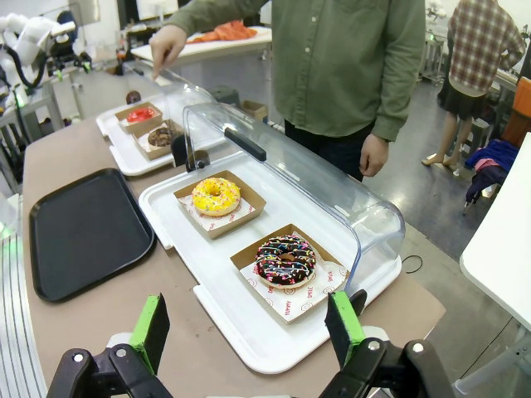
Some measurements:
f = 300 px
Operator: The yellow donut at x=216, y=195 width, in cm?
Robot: Approximately 9.2 cm.
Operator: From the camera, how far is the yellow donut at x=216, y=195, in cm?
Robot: Approximately 58.4 cm.
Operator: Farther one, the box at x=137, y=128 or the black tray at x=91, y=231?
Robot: The box.
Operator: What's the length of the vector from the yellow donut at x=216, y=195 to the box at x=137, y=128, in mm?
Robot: Approximately 448 mm.
